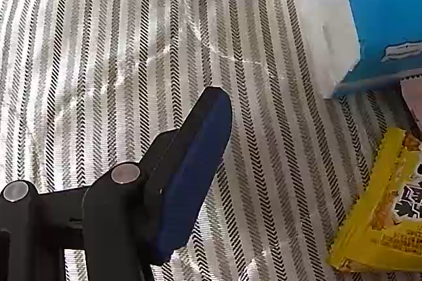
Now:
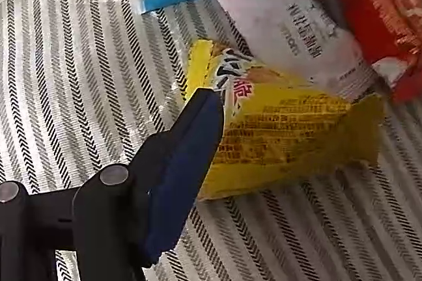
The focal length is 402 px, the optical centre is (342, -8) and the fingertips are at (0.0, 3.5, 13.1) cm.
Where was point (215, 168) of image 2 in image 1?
[396, 252]
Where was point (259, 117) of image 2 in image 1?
out of view
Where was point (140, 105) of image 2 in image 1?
[323, 190]
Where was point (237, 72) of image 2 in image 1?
out of view
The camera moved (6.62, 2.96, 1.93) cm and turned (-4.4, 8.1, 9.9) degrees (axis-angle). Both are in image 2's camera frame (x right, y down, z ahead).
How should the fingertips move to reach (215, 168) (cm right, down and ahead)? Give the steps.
Match in image 1: (396, 252)
Lens distortion: too large to triangulate
Depth ~ 11.9 cm
Right of the camera ~ -4.2 cm
Down from the camera ~ 5.9 cm
From the fingertips = (right, down, depth) - fingertips = (-4.2, 5.9, 11.9) - (0.0, 3.5, 13.1) = (-4.2, 2.4, -1.2) cm
Between the fingers? no
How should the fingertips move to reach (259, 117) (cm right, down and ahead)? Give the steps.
Match in image 1: out of view, so can't triangulate
Depth ~ 12.3 cm
Right of the camera ~ -2.6 cm
Down from the camera ~ 4.0 cm
From the fingertips = (right, down, depth) - fingertips = (-2.6, 4.0, 12.3) - (0.0, 3.5, 13.1) = (-2.6, 0.5, -0.8) cm
Between the fingers? maybe
